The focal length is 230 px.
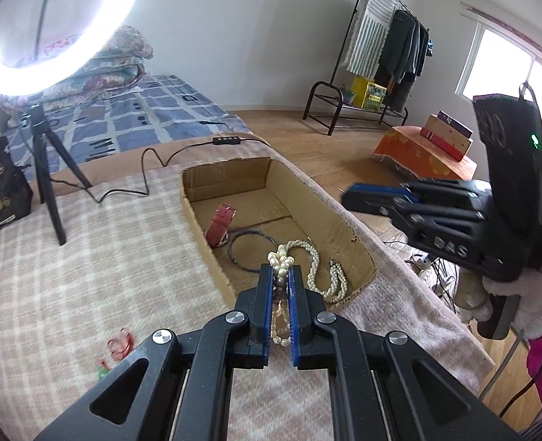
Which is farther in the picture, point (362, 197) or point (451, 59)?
point (451, 59)

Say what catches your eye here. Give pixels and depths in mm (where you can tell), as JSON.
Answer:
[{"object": "checked blanket", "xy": [88, 276], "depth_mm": 223}, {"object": "dark cord ring", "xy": [248, 246]}, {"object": "bunched pearl necklace", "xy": [280, 261]}, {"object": "green stone", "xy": [117, 349], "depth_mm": 177}, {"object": "cardboard box", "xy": [358, 235]}]

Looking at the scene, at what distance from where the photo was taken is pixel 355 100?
182.4 cm

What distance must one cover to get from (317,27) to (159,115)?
1733mm

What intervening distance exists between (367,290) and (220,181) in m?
0.282

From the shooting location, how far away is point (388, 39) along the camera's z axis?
144.1 centimetres

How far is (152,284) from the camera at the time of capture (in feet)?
0.808

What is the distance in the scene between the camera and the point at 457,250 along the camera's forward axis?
96mm

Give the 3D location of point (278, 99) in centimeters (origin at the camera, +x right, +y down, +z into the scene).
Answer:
(5.6, -106.5, 186.5)

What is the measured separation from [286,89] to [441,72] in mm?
2164

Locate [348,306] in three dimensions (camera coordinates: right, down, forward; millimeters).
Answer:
(100, 113, 280)

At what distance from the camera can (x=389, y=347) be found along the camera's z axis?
0.206 feet

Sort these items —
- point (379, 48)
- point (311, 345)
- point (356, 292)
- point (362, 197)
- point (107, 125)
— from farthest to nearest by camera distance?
point (379, 48)
point (107, 125)
point (356, 292)
point (362, 197)
point (311, 345)

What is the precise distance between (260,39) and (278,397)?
1.921 metres

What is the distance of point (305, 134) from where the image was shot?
161.3 cm

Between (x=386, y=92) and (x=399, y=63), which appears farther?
(x=386, y=92)

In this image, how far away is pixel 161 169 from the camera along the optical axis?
0.409 meters

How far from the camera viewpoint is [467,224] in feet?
0.340
